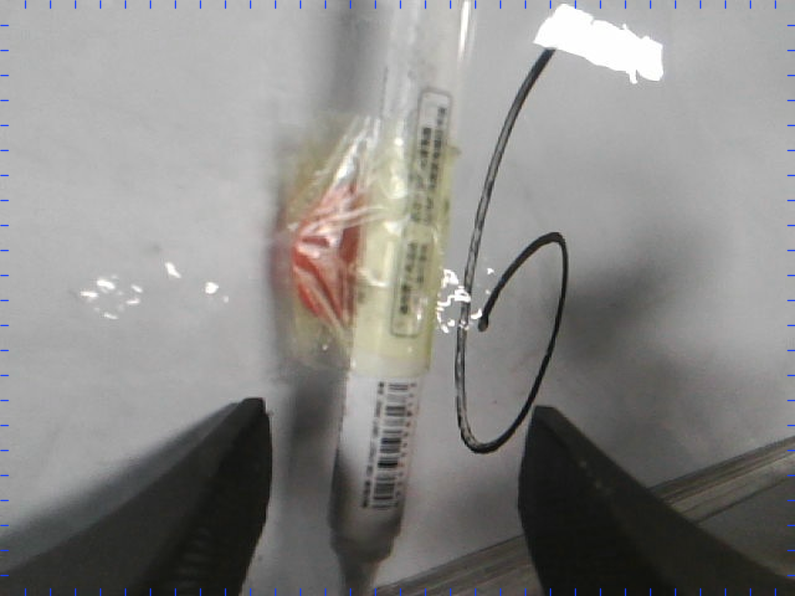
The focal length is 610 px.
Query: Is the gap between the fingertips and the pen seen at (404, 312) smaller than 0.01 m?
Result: No.
